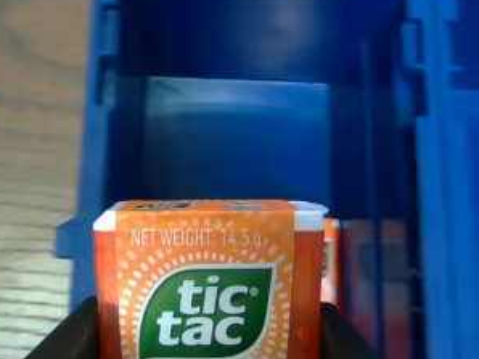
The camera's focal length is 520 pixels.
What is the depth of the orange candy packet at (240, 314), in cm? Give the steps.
True size ≈ 3.2 cm
Edge pixels: (100, 314), (319, 314)
Apparent size = 319 − 100 = 219 px
Depth = focal length × true size ÷ apparent size = 520 × 3.2 ÷ 219 = 7.6 cm
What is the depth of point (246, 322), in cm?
7.4
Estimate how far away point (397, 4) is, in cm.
16.1
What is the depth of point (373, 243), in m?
0.169
